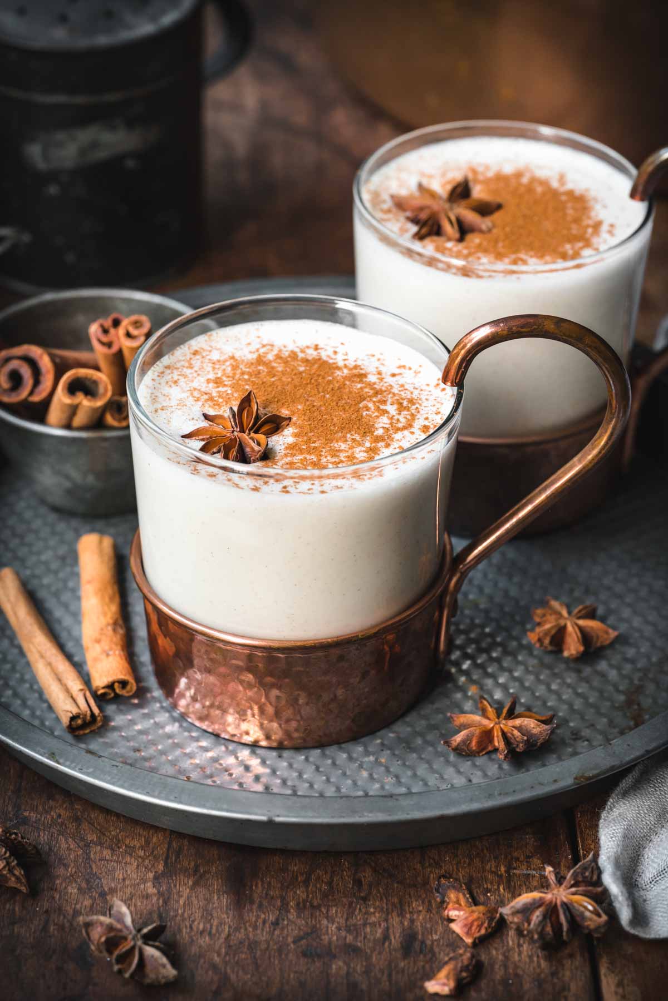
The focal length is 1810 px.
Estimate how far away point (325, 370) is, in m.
0.436
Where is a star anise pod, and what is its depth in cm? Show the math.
Location: (499, 731)
Opposite edges: (443, 741), (554, 727)
Apparent span = √((554 − 443)² + (741 − 727)²) = 112 px
True span ≈ 2.7 cm
Depth = focal length × true span ÷ apparent span = 1810 × 2.7 ÷ 112 = 43.6 cm
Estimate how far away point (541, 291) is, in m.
0.470
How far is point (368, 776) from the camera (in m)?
0.436
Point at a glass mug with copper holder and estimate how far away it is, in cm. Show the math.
Location: (320, 544)
Opposite edges: (168, 695), (545, 315)
Apparent span = √((545 − 168)² + (695 − 315)²) = 535 px
True span ≈ 12.5 cm
Depth = focal length × true span ÷ apparent span = 1810 × 12.5 ÷ 535 = 42.3 cm
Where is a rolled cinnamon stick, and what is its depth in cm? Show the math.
Location: (103, 618)
Opposite edges: (91, 531), (111, 698)
Apparent span = √((111 − 91)² + (698 − 531)²) = 168 px
True span ≈ 4.4 cm
Depth = focal length × true span ÷ apparent span = 1810 × 4.4 ÷ 168 = 47.4 cm
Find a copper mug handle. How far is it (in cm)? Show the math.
Location: (568, 470)
Opposite edges: (445, 653), (571, 322)
Apparent span = √((571 − 445)² + (653 − 322)²) = 354 px
True span ≈ 8.3 cm
Depth = focal length × true span ÷ apparent span = 1810 × 8.3 ÷ 354 = 42.4 cm
